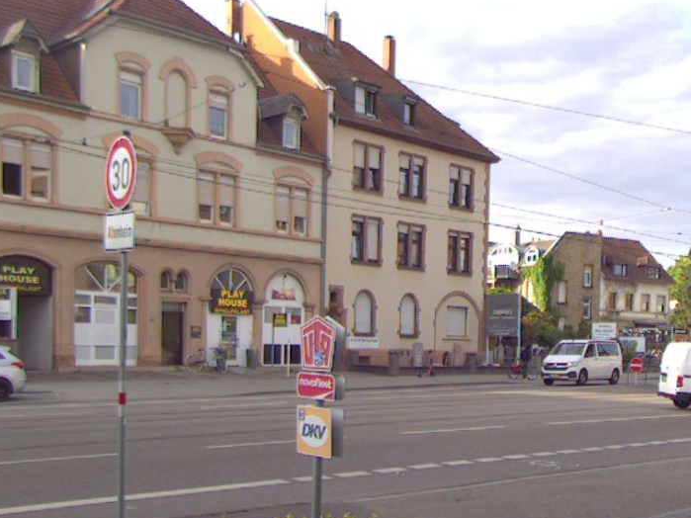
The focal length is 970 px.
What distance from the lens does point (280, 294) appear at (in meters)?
43.8

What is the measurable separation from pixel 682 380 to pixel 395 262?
78.3ft

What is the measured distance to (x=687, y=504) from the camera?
10025 mm

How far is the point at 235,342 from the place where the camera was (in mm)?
42173

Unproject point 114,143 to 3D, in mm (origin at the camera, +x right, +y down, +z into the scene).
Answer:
(-1936, -917, 8705)

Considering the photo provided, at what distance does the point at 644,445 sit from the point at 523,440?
2.14m

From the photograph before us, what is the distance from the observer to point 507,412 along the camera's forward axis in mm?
21827

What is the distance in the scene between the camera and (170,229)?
40.0 meters

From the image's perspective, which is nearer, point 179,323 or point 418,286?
point 179,323

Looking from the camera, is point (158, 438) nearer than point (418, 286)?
Yes

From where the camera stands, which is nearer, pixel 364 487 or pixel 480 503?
pixel 480 503

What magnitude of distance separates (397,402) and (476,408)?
2.20m

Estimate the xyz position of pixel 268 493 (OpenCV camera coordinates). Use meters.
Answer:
(-0.88, 2.58, 11.10)

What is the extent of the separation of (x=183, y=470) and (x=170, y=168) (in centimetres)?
2873

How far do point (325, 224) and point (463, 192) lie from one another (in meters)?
10.5

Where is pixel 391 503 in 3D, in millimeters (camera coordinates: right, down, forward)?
(500, 2520, 10278)

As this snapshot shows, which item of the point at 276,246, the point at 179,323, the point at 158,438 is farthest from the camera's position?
the point at 276,246

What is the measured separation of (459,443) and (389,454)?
1.98m

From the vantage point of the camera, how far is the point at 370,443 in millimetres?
15768

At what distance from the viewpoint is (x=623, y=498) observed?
418 inches

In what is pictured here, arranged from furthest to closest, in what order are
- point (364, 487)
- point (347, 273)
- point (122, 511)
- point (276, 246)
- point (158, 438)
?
1. point (347, 273)
2. point (276, 246)
3. point (158, 438)
4. point (364, 487)
5. point (122, 511)

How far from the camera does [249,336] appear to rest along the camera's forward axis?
42.0 meters

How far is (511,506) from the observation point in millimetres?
10057
